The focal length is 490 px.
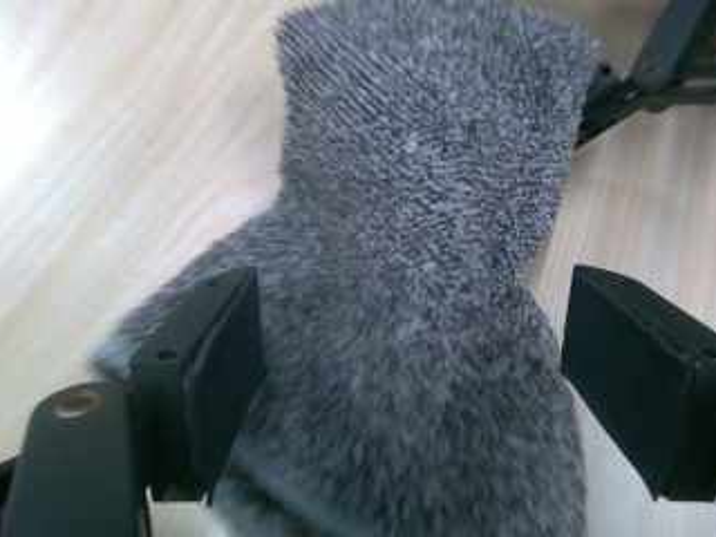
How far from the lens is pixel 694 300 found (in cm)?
15.7

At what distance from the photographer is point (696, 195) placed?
175 mm

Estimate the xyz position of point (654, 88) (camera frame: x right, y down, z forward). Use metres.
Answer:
(0.086, -0.052, 0.139)

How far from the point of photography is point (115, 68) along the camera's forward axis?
0.18 meters

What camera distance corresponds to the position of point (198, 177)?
0.17 metres

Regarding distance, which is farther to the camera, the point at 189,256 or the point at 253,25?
the point at 253,25

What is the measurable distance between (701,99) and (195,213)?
155mm

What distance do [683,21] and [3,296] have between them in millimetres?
211

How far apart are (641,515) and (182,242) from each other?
15.4 centimetres

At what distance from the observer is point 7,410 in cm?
13.1

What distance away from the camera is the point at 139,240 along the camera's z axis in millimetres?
154

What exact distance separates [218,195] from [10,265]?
0.214 ft

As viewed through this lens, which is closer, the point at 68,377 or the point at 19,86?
the point at 68,377

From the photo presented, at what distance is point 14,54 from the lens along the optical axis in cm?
18.3

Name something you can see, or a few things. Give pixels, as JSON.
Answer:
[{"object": "sock", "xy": [415, 258]}]

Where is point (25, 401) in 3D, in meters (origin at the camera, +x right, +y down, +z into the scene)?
(-0.090, 0.036, 0.132)

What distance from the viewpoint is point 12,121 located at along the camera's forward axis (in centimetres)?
17.0
